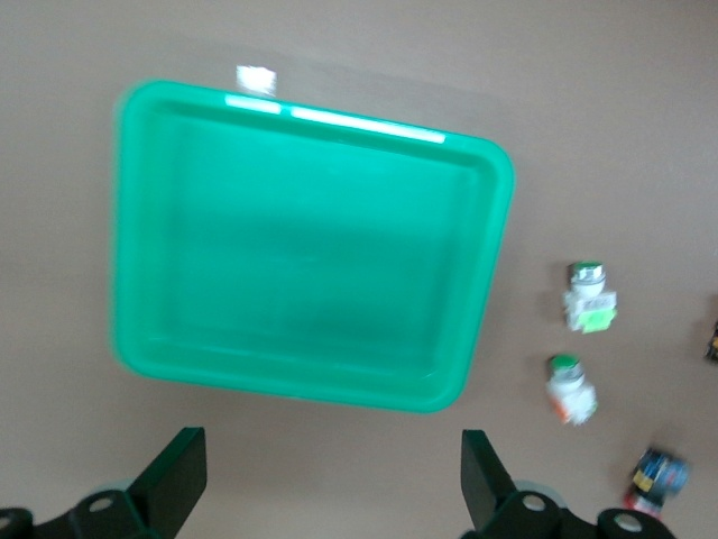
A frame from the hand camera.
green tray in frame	Y
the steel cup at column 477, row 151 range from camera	No steel cup in view
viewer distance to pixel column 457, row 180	40 cm
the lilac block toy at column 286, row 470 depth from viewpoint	Not in the image
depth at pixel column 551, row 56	37 cm
